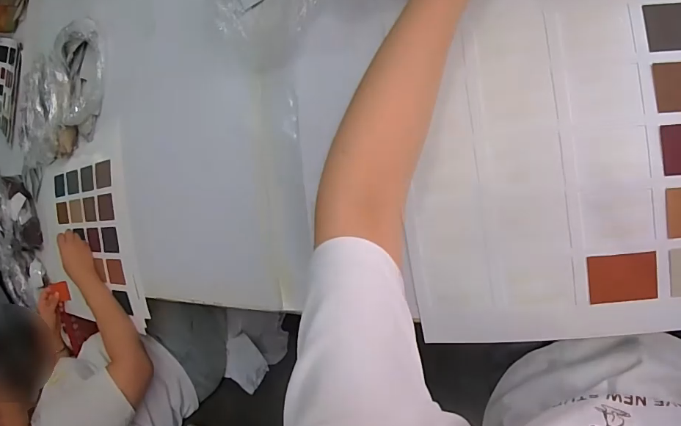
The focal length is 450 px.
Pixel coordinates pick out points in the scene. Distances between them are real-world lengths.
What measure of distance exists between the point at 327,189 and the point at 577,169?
0.230 meters

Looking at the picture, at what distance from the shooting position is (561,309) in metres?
0.393

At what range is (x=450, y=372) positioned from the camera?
57.93 inches

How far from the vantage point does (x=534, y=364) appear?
44.7 cm

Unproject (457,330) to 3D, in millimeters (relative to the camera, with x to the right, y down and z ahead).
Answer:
(120, 125, 453)

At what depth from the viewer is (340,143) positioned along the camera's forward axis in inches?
12.67

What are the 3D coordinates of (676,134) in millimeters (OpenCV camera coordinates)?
(293, -76, 315)

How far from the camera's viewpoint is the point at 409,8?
0.326 meters

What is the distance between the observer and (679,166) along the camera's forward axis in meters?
0.317

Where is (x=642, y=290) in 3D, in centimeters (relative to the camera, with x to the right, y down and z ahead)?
(27.8, 7.5, 34.8)

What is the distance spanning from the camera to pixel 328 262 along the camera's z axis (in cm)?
28.0

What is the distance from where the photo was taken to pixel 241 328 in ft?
3.518

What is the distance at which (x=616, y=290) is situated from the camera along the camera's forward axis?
0.361 meters
